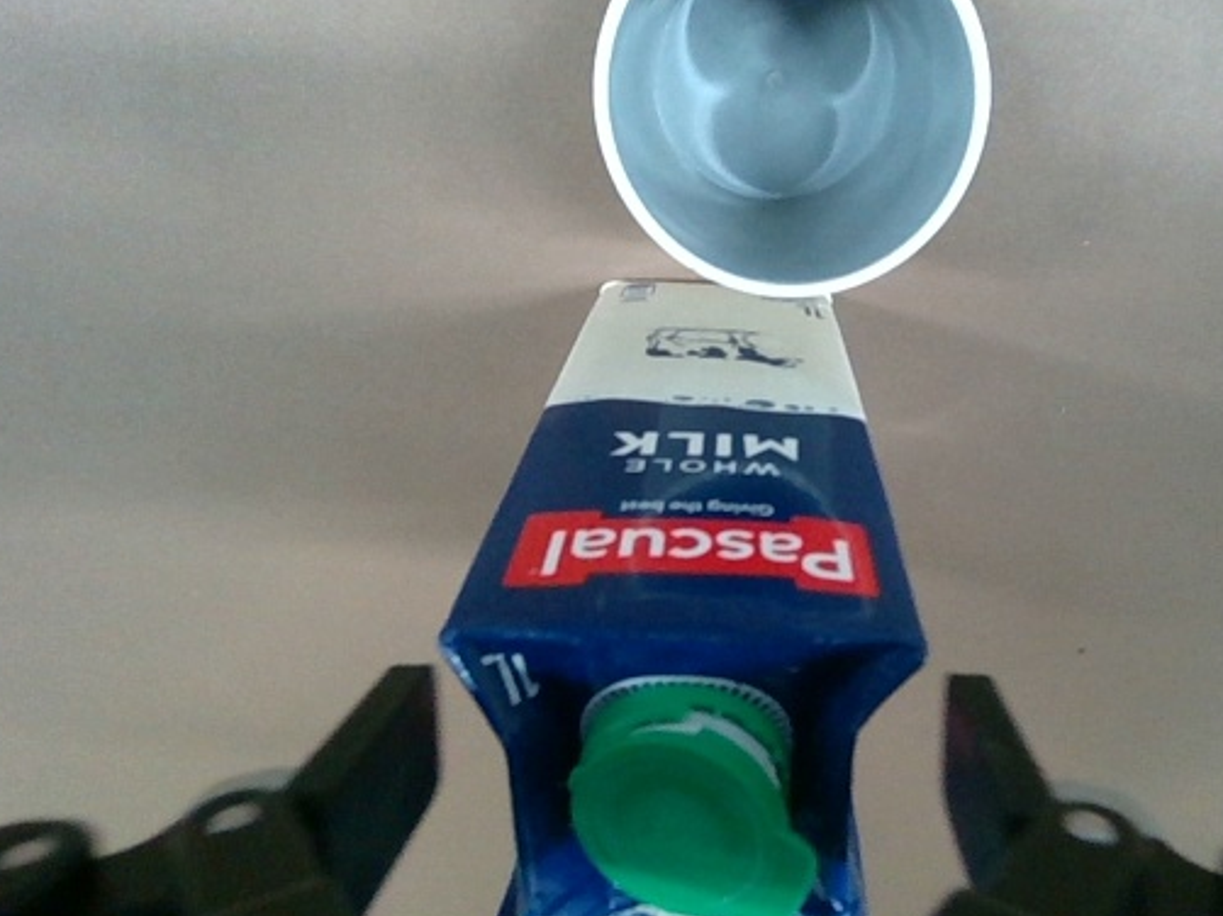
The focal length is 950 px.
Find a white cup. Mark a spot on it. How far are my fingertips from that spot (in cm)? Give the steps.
Where the fingertips would meet: at (691, 732), depth ≈ 16.4 cm
White cup: at (795, 79), depth ≈ 28.0 cm
Ahead = object depth − fingertip depth = 28.0 − 16.4 = 11.6 cm
Right of the fingertips ≈ 2.4 cm
Down from the fingertips ≈ -15.0 cm
Total distance = √(ahead² + right² + down²) = √(11.6² + 2.4² + (-15.0)²) = 19.1 cm
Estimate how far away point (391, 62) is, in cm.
27.9
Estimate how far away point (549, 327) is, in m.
0.307
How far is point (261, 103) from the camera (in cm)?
28.3
